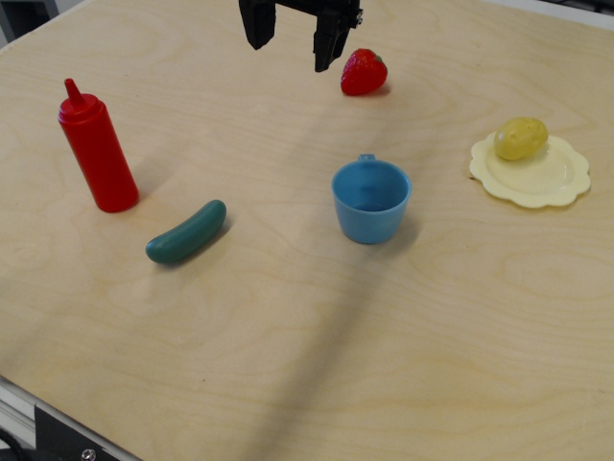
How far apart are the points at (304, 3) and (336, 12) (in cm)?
3.0
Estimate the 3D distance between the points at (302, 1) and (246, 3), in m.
0.04
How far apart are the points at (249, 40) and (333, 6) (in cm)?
8.1
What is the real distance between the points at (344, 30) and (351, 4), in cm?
3.1
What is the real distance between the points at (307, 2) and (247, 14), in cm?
4.9
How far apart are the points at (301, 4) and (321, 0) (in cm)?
1.5
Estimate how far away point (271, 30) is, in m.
0.45
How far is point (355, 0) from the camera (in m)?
0.39
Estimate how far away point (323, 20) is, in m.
0.39
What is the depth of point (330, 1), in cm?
39.0
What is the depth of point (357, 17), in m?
0.39
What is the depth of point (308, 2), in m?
0.40
